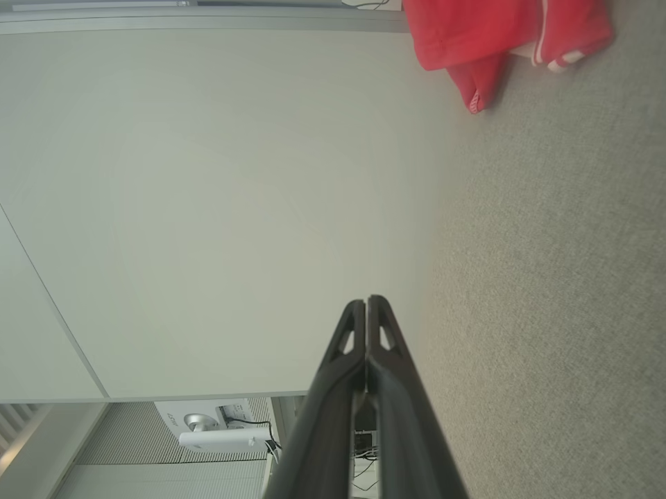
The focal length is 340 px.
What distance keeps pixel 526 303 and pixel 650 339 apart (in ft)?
0.29

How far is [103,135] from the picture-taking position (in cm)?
70.8

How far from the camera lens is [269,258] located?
851 millimetres

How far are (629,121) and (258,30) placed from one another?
64.7 centimetres

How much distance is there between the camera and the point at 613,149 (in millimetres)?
147

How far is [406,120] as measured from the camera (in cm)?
70.4

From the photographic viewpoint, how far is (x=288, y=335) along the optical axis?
962 mm

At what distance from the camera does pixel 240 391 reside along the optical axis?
105.7cm

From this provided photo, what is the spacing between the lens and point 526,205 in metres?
0.22

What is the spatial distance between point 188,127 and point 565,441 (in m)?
0.76

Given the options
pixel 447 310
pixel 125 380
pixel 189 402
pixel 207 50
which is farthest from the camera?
pixel 189 402

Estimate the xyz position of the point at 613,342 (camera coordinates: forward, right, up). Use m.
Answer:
(0.144, 0.131, -0.043)

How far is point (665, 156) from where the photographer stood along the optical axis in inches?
4.79

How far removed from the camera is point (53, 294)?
886mm

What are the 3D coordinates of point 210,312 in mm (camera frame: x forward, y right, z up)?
(926, -324, -168)

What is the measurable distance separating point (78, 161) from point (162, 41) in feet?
0.98

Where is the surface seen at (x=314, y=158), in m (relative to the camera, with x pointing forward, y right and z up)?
(0.720, -0.037, 0.185)

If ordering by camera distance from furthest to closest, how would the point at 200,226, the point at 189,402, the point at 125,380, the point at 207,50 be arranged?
1. the point at 189,402
2. the point at 125,380
3. the point at 200,226
4. the point at 207,50

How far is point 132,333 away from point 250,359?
0.32 meters

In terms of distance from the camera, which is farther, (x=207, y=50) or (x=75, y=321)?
(x=75, y=321)

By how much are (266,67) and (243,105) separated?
0.269 feet

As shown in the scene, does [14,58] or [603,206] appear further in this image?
[14,58]

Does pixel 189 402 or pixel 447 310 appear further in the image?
pixel 189 402
